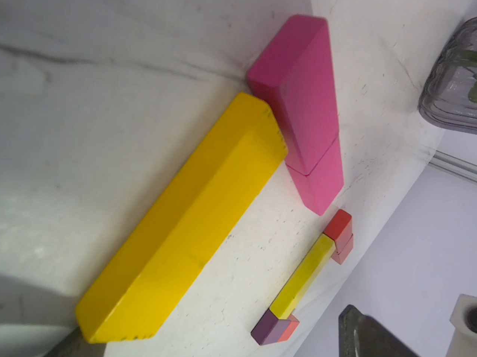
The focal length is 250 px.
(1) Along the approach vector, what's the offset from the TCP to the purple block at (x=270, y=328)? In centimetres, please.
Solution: About 9.5 cm.
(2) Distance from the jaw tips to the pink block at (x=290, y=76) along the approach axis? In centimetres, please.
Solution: 2.5 cm forward.
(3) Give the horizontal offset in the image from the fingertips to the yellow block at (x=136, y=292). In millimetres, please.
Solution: I'd say 31 mm to the left.
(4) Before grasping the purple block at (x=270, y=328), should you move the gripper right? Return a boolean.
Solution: True
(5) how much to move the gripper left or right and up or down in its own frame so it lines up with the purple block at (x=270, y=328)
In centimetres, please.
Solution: It's 3.5 cm to the right and 13.2 cm down in the gripper's frame.
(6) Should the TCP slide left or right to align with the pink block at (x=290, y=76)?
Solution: Right.
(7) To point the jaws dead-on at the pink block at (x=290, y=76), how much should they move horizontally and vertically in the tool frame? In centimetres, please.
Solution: The in-plane displacement from the gripper axis to the pink block at (x=290, y=76) amounts to 1.8 cm to the right and 8.1 cm up.
